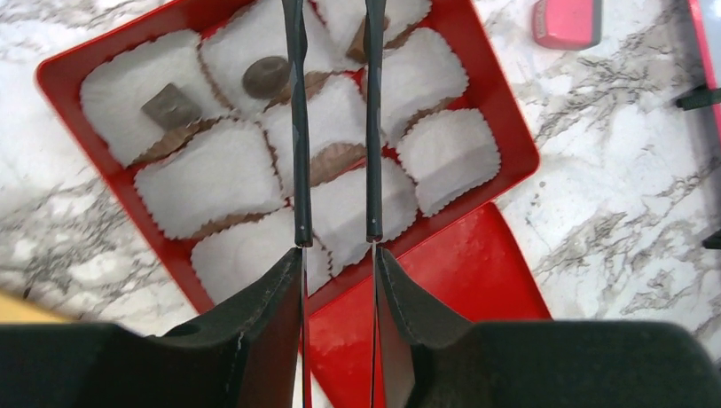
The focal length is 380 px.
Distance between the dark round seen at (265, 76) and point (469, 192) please I get 17.4 centimetres.
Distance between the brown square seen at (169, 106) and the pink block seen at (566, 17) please I get 31.3 centimetres.
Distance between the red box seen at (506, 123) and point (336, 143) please I get 12.6 centimetres.
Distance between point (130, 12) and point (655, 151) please I get 46.5 centimetres.
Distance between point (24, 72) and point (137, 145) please I get 8.6 centimetres.
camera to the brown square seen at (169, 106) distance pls Depth: 24.7 centimetres.
